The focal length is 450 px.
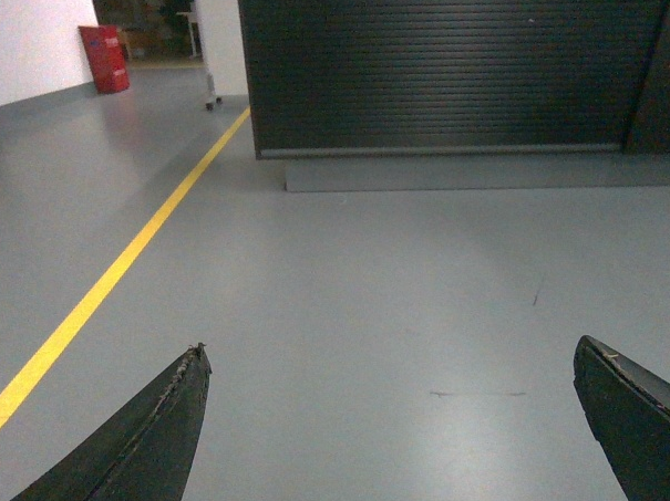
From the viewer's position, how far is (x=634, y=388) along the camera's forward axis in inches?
3.06

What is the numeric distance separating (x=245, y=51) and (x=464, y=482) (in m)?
1.32

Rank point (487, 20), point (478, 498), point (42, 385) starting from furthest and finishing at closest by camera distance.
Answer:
point (487, 20) → point (42, 385) → point (478, 498)

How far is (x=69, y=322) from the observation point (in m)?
1.11

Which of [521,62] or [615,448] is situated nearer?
[615,448]

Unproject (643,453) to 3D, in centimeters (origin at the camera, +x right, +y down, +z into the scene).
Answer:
(5.5, 3.6, 7.6)

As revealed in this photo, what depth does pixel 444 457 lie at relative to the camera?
73.2 cm

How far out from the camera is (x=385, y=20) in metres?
1.37

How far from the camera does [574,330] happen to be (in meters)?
1.00

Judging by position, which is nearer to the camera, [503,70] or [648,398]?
[648,398]

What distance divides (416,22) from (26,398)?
55.03 inches

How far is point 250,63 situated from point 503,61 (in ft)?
2.63

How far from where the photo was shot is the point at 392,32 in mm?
1381

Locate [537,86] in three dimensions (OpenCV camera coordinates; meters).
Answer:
(0.667, -0.540, 1.459)

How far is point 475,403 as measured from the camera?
829 mm

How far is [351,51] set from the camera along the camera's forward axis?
1.40 meters

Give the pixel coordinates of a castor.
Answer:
(210, 104)

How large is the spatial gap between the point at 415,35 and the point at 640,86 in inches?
30.79
